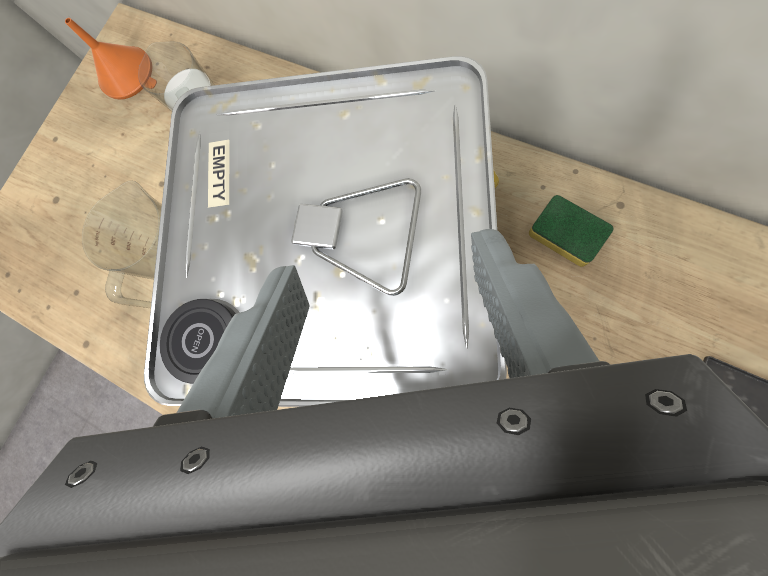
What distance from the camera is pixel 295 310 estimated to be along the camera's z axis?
142mm

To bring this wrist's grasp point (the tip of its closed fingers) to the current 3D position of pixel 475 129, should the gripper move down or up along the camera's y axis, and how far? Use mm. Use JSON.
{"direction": "up", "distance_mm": 96}

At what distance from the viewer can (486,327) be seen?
9.06 inches

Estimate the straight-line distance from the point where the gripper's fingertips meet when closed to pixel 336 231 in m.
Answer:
0.11

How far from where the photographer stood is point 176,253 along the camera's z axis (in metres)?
0.27

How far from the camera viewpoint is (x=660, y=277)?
559mm

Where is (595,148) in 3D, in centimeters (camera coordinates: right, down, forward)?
(30.8, -20.3, 57.1)

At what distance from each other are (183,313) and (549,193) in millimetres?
548

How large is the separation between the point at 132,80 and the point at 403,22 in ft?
1.84

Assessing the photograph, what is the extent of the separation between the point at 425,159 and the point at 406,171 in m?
0.01

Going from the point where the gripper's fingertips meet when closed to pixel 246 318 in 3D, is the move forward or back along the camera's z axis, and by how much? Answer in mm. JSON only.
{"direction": "back", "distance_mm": 30}

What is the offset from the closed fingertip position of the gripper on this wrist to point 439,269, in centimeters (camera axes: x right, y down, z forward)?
(3.3, -0.5, 8.8)

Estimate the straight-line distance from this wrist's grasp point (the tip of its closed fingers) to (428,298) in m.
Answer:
0.09

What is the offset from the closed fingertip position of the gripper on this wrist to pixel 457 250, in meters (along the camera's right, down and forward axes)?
(0.045, -0.016, 0.089)

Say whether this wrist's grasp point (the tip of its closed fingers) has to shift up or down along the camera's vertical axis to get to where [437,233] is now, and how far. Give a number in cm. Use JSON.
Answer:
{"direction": "up", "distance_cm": 2.7}

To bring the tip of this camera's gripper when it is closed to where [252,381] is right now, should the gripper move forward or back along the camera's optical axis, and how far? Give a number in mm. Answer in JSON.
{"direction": "back", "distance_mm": 49}

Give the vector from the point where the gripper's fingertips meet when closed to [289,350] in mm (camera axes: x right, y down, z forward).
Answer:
(-32, 28, -21)

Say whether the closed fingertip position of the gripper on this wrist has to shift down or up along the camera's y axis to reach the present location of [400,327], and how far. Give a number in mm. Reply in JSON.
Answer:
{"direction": "down", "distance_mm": 31}

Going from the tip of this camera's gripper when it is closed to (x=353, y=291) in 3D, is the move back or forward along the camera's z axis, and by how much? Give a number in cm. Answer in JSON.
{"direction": "forward", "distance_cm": 9.4}

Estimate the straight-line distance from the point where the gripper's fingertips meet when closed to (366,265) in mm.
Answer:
97
